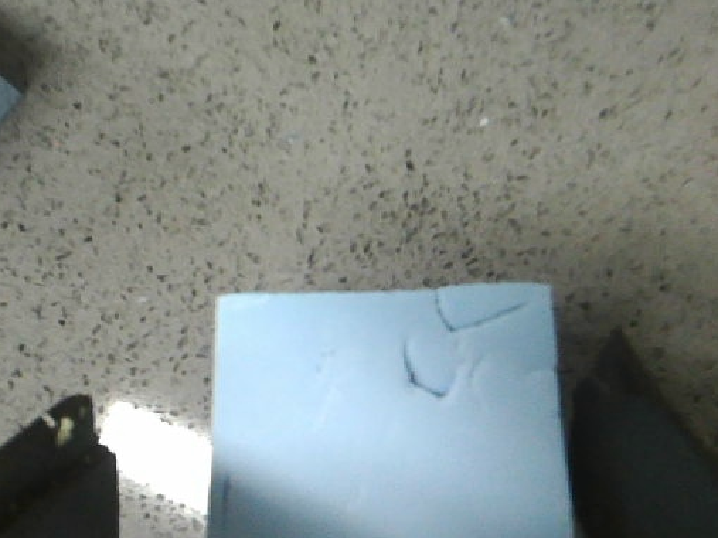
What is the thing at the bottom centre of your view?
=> It is a light blue block with cracks or dents on its face.
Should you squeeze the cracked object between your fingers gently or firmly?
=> Gently
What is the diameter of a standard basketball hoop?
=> 18 inches, about 46 cm
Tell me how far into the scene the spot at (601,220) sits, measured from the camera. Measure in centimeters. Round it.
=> 18
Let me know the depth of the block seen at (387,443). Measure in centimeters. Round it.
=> 12
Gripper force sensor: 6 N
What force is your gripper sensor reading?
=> The gripper force sensor reads 6 N.
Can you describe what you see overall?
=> I see a speckled grey surface with a pale blue block on it, its face marked by a few cracks or dents. Dark gripper fingers show at the lower left and right, and a bright reflection shines near the lower left. A bit of something bluish also peeks in at the top left corner.
